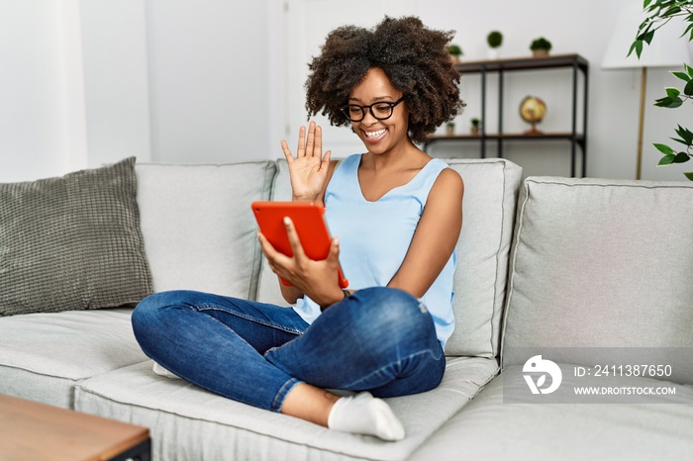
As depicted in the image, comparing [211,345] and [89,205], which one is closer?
[211,345]

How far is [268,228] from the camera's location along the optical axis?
122 centimetres

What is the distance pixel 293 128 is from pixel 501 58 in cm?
159

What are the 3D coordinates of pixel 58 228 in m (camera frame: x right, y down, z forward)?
(-0.84, -0.01, 1.90)

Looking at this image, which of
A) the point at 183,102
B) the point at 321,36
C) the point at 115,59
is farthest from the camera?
the point at 321,36

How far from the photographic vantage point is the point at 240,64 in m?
4.25

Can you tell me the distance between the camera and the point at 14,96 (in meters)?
2.54

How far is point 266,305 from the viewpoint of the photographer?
57.7 inches

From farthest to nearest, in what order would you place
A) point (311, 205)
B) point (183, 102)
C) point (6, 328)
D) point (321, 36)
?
1. point (321, 36)
2. point (183, 102)
3. point (6, 328)
4. point (311, 205)

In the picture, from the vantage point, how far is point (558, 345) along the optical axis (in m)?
1.45

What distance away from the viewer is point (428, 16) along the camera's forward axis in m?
4.50

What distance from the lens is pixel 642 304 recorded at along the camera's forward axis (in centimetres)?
139

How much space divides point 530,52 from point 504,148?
0.64 m

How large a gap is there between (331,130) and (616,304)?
11.4 ft

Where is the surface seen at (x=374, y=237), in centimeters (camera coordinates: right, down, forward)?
(6, 2, 141)

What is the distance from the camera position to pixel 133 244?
198cm

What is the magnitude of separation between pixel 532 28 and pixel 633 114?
84cm

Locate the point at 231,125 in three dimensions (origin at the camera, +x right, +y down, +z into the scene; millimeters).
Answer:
(-734, -671, 4137)

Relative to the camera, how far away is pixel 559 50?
4.13 meters

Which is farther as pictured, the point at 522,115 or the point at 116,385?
the point at 522,115

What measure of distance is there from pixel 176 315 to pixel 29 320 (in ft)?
2.41

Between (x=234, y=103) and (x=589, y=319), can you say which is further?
(x=234, y=103)

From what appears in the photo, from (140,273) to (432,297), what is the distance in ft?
3.20
